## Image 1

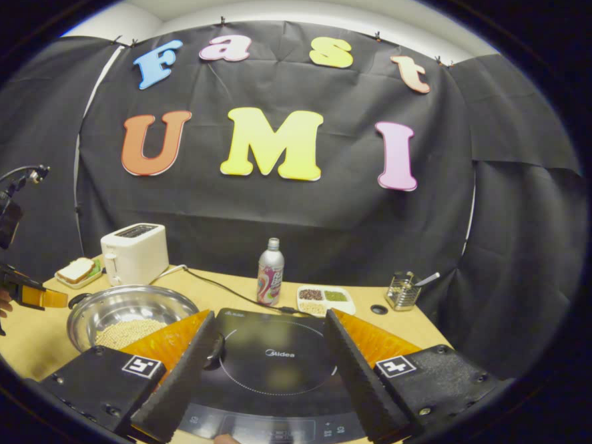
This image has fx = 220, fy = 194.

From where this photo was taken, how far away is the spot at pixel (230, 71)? Approx. 65.8 cm.
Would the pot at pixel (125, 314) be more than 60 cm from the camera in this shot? No.
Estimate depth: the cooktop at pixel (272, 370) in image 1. Approx. 24.5 cm.
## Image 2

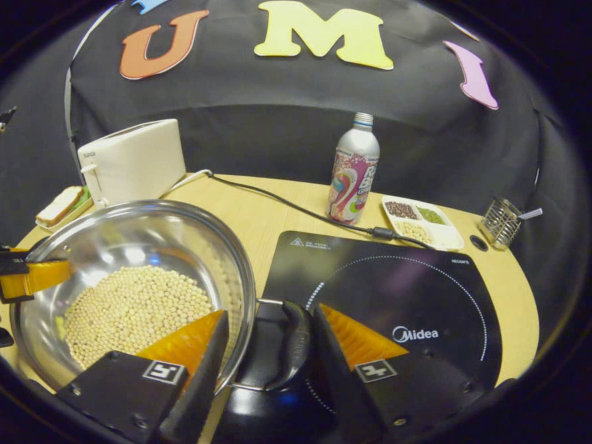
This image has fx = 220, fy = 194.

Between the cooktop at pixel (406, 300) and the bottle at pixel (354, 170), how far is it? Approx. 20.5 cm.
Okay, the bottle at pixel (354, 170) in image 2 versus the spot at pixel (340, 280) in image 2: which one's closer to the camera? The spot at pixel (340, 280) in image 2.
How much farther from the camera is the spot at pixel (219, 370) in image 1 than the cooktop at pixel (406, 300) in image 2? 5.4 cm.
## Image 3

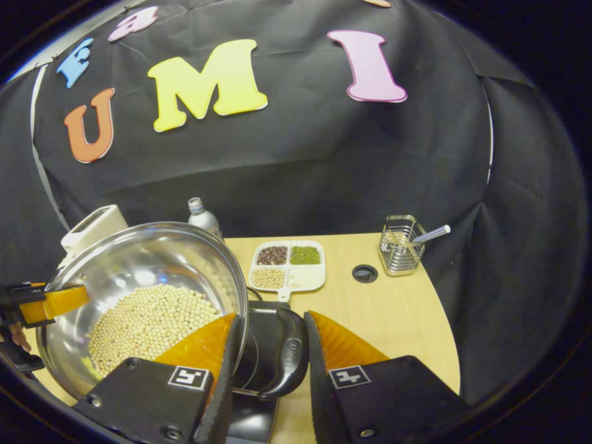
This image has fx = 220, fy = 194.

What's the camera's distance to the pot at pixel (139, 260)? Approx. 21.5 cm.
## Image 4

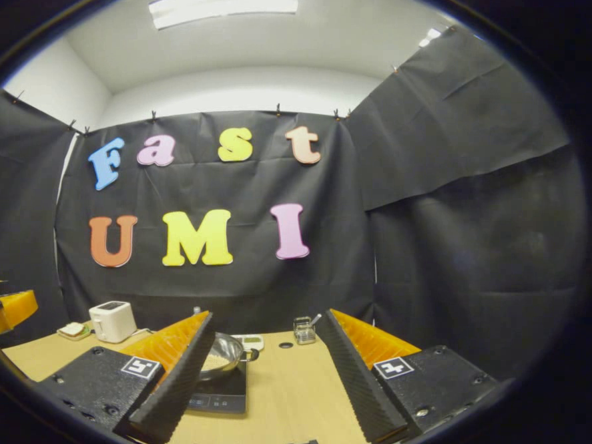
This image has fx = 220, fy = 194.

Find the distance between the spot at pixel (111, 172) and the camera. Approx. 90.4 cm.
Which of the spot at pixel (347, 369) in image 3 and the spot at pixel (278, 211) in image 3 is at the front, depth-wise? The spot at pixel (347, 369) in image 3.
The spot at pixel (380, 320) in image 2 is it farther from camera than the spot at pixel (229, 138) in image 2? No.
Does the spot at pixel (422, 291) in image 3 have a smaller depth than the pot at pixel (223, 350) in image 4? Yes.
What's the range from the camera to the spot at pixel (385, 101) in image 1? Approx. 70.8 cm.
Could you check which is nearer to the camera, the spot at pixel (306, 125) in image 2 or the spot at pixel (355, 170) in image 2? The spot at pixel (355, 170) in image 2.
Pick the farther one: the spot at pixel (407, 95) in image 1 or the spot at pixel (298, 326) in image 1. The spot at pixel (407, 95) in image 1.
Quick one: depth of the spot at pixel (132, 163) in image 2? Approx. 26.0 cm.
